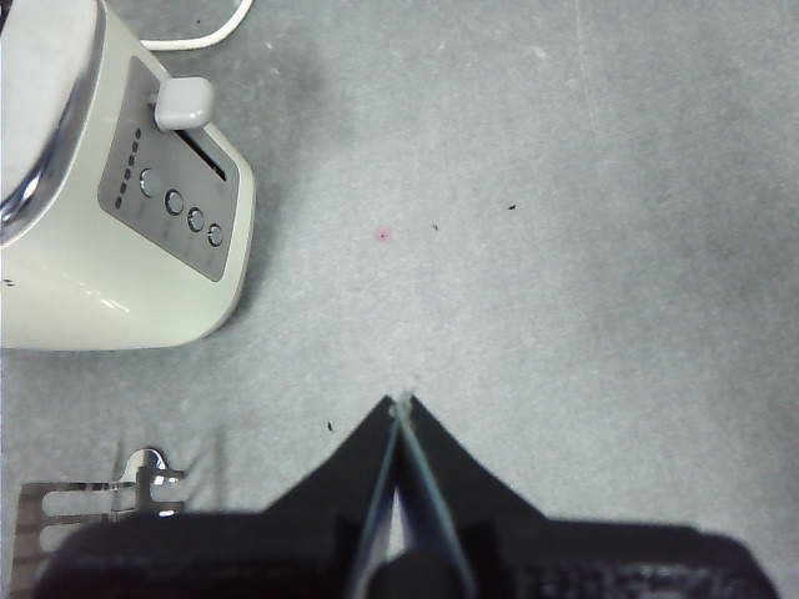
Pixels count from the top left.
sideways offset the lever at (182,104) vs gripper
110 mm to the left

Forward gap along the gripper's axis between gripper tips and the lever at (182,104)?
177 mm

